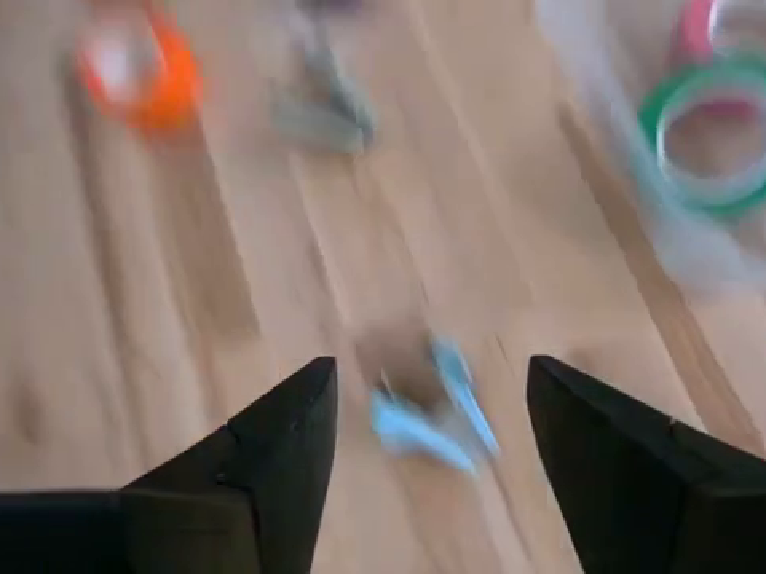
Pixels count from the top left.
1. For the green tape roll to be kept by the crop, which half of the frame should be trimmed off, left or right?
left
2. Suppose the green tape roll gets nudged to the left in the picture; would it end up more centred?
yes
